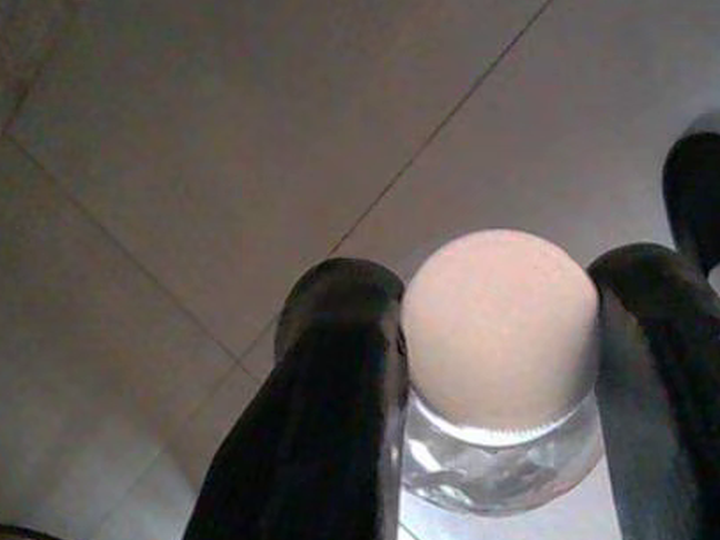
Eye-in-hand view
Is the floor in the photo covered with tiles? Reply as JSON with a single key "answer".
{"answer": "yes"}
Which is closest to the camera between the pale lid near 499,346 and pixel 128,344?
Closer: the pale lid near 499,346
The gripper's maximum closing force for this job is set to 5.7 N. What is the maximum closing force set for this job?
5.7 N
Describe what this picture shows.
Two black gripper fingers are on either side of a clear container with a pale round lid, above a tiled floor.
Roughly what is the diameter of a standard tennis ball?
A standard tennis ball is about 6.7 centimetres in diameter.
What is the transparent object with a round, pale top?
A lidded jar or bottle
